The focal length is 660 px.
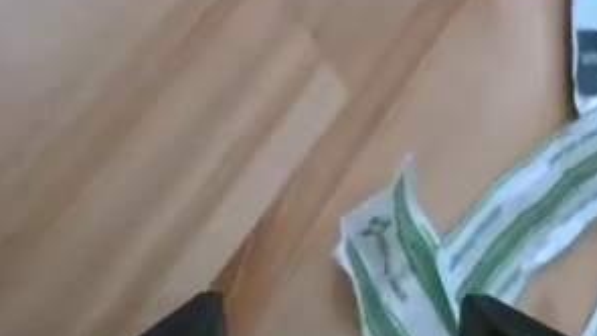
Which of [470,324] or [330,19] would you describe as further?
[330,19]

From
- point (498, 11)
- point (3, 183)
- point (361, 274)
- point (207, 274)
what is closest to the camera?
point (3, 183)

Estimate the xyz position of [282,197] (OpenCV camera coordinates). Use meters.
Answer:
(-0.003, 0.006, 0.125)

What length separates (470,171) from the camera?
0.165 meters

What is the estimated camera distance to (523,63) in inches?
7.03

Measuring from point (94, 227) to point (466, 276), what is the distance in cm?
9.7

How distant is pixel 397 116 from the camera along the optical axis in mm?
147

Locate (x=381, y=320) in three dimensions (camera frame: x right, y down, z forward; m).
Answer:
(0.018, 0.034, 0.142)

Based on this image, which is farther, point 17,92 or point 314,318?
point 314,318

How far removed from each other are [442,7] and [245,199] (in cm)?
7.1

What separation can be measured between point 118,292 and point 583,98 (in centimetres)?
15.2

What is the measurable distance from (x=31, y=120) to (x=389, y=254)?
0.265 feet

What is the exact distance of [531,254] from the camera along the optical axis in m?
0.182

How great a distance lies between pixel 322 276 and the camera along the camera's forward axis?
132 mm

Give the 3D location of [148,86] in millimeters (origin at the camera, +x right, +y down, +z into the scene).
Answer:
(-24, -13, 107)

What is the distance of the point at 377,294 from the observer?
14.1 centimetres

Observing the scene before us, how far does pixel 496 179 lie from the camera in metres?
0.172

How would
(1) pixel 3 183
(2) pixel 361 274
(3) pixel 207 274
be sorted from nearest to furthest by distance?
1. (1) pixel 3 183
2. (3) pixel 207 274
3. (2) pixel 361 274

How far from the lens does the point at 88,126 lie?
0.329ft

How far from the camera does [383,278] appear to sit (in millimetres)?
142

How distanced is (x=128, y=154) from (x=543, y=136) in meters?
0.127

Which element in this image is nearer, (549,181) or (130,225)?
(130,225)
